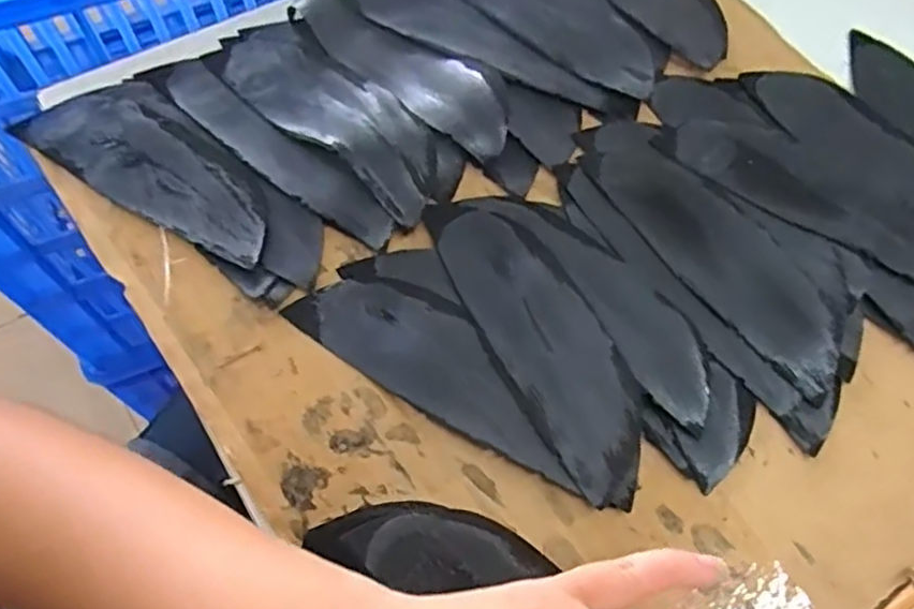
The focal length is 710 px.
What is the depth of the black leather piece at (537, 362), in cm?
30.5
